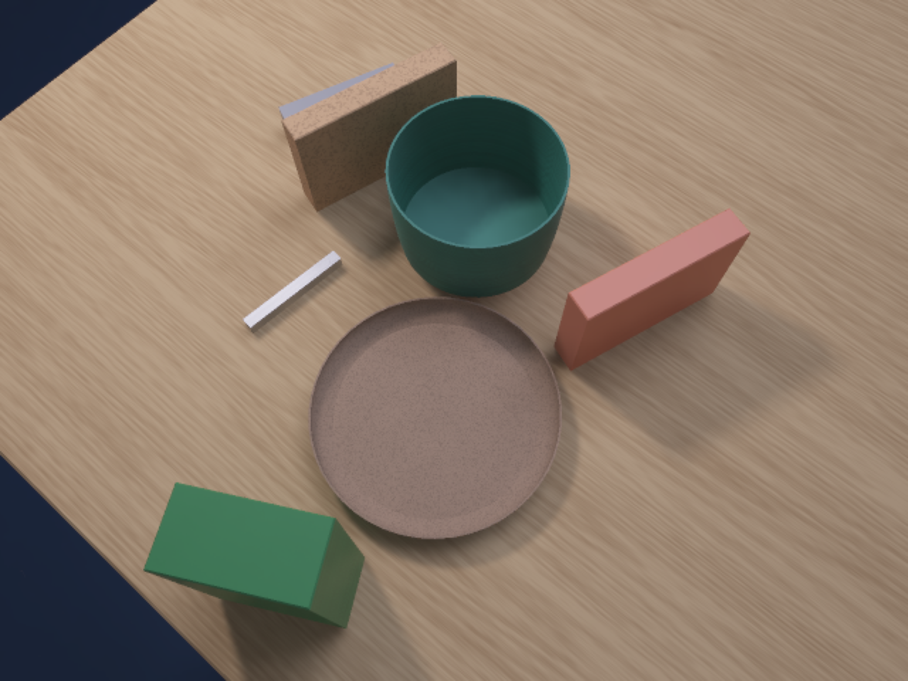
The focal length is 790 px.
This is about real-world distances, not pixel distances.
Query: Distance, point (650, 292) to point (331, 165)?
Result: Roughly 9.0 in
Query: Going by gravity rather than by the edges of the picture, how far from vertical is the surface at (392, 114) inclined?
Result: Roughly 0 degrees
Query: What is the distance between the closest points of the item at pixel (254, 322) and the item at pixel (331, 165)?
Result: Roughly 1.6 in
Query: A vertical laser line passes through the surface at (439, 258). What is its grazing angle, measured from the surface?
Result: Roughly 2 degrees
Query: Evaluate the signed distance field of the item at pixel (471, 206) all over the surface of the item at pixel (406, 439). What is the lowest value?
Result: Roughly 0.3 in
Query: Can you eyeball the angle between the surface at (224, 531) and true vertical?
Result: Roughly 90 degrees
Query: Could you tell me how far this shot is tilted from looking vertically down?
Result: Roughly 24 degrees
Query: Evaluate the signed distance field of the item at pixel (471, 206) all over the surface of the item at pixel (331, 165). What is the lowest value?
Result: Roughly 0.6 in
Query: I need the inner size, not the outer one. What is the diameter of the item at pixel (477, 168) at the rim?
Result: Roughly 4.4 in
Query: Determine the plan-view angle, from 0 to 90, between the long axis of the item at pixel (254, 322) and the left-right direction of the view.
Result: Roughly 43 degrees
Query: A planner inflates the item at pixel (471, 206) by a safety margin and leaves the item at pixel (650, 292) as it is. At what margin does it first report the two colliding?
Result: Roughly 1.8 in
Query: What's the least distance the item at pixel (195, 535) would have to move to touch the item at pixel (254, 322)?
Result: Roughly 5.2 in
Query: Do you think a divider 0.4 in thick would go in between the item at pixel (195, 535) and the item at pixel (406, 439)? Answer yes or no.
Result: Yes
